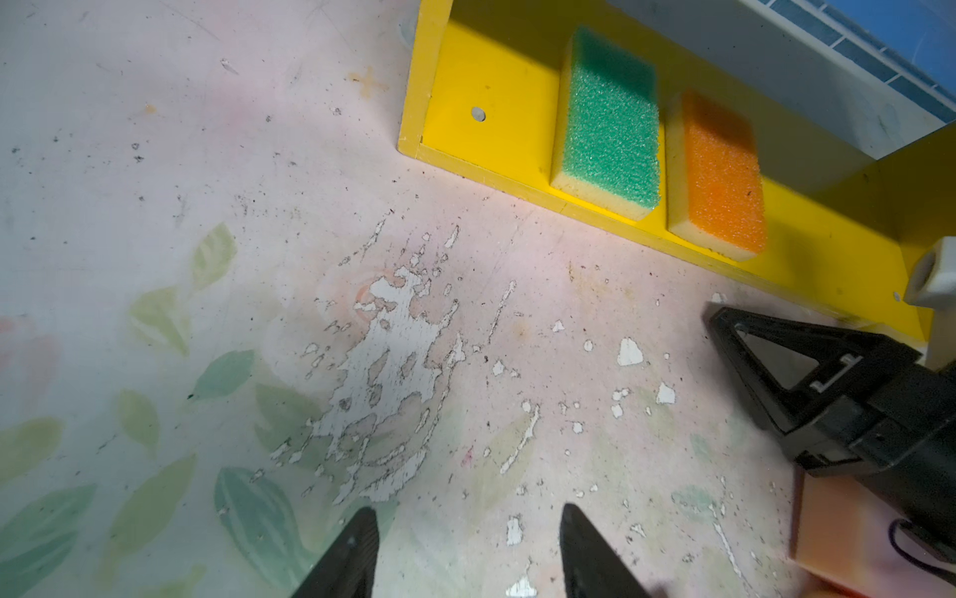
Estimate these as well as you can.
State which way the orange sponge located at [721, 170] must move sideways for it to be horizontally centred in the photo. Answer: left
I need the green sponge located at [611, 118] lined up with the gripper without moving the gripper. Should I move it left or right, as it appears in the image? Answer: left
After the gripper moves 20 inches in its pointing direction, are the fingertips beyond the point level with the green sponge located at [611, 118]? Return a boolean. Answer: true
